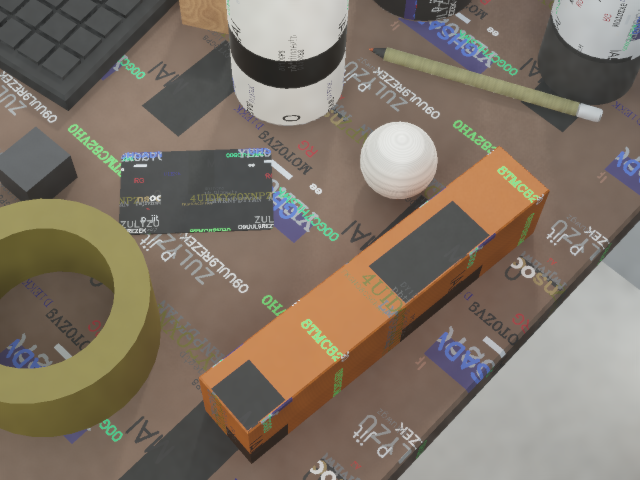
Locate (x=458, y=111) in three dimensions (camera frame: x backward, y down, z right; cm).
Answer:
(-65.0, -7.6, 8.2)

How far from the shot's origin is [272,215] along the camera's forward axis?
61.3 centimetres

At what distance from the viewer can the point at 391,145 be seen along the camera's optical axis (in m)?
0.59

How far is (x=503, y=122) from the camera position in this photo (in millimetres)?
647

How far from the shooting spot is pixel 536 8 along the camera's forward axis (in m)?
0.69

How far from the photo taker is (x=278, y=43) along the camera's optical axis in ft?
1.88

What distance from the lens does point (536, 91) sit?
64.8cm

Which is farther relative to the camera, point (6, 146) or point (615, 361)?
point (615, 361)

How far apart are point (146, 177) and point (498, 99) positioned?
0.701 feet

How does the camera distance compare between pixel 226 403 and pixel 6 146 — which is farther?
pixel 6 146

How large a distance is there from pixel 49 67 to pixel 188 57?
0.08 m

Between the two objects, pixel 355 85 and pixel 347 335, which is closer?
pixel 347 335

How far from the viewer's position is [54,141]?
2.082 ft

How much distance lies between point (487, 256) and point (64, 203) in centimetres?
22.1

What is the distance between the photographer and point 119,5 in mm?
662

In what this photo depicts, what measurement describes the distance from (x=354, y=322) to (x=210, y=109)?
184mm

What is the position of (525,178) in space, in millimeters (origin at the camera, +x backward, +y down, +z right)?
(-573, -32, 108)
